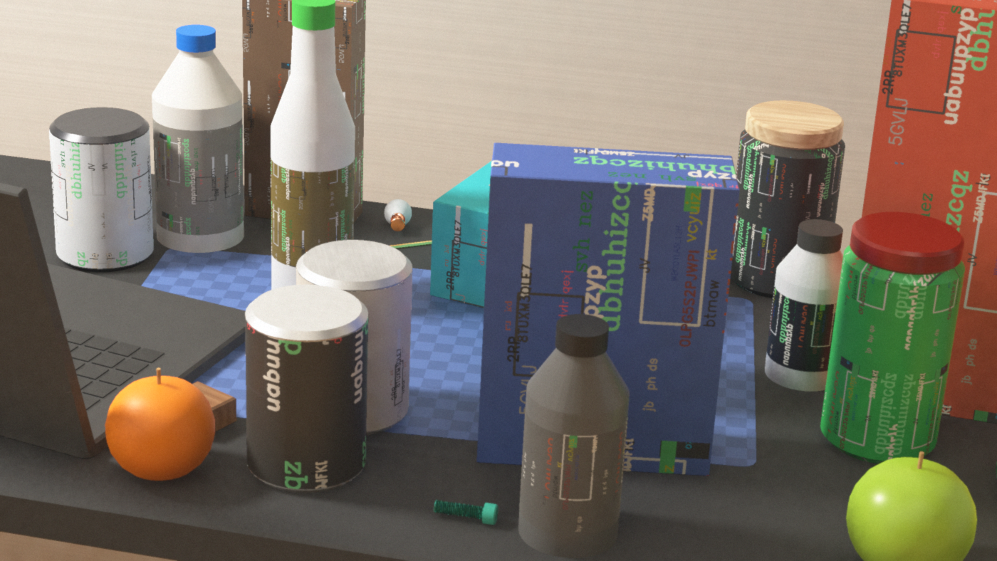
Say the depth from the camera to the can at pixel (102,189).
54.2 in

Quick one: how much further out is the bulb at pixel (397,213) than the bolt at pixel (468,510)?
15.5 in

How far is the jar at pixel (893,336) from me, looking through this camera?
45.3 in

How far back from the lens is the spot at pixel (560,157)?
44.1 in

